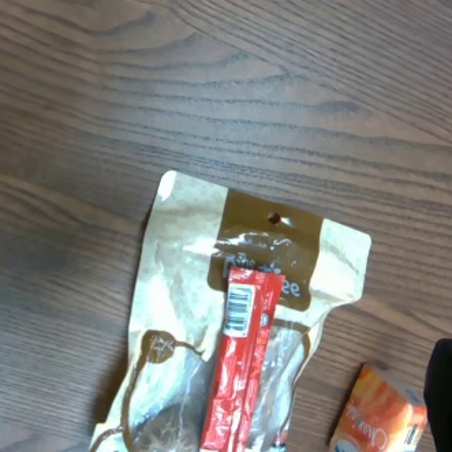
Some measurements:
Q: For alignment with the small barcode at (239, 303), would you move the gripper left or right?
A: Right
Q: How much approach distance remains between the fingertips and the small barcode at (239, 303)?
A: ~14 centimeters
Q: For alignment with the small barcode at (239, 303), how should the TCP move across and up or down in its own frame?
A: 3 centimeters to the right; 10 centimeters down
